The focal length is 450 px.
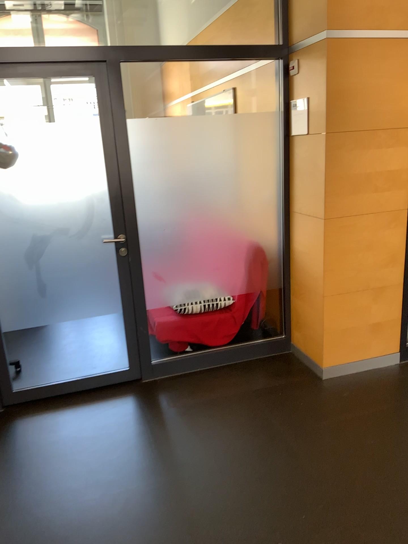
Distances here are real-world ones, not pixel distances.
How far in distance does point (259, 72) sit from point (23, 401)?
2773 millimetres

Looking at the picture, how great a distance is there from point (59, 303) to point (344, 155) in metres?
1.99

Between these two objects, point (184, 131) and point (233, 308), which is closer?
point (184, 131)

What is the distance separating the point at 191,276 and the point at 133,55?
143 cm

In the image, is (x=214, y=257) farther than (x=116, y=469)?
Yes

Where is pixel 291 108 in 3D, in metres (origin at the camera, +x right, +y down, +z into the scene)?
(0.56, -1.00, 2.86)

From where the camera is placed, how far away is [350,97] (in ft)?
8.55

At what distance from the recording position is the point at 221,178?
3.00 meters

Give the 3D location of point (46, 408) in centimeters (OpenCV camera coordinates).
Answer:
(-100, 90, 288)

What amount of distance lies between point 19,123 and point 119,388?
177 cm

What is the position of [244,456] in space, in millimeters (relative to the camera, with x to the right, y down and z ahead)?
(211, 977, 2311)

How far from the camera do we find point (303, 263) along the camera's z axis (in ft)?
10.1

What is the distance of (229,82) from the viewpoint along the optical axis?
3826 mm

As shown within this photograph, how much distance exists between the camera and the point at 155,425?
2.63 meters

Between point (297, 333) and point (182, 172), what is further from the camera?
point (297, 333)

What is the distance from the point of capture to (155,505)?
2037 millimetres

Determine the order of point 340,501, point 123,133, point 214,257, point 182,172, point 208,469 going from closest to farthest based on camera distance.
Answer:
point 340,501
point 208,469
point 123,133
point 182,172
point 214,257

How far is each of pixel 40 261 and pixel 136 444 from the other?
4.06 feet

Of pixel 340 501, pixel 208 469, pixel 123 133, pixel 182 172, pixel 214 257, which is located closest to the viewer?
pixel 340 501

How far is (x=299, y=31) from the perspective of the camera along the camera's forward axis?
264 cm

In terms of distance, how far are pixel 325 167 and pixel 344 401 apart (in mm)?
1411

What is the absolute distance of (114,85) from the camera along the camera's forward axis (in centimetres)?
265

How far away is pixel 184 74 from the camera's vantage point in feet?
15.2
